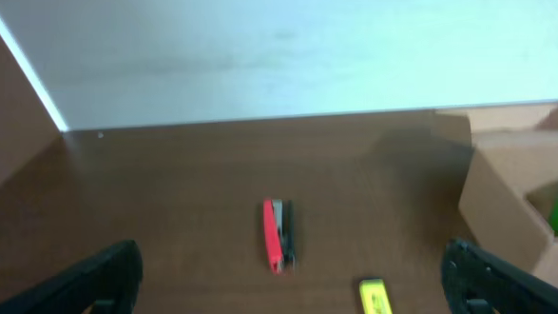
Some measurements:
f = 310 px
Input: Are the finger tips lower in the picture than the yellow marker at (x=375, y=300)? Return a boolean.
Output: False.
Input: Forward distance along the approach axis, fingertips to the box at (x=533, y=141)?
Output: 27 centimeters.
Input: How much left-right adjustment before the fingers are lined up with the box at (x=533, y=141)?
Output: 30 centimeters to the right.
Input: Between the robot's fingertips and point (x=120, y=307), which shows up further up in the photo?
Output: The robot's fingertips.
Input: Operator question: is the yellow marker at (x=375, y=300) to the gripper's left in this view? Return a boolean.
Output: False
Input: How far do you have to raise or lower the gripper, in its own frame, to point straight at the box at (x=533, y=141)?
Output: 9 centimeters down.
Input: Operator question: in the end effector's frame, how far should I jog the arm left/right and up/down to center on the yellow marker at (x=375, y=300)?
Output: 8 centimeters to the right, 21 centimeters down.
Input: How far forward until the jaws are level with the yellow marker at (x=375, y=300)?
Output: 14 centimeters.
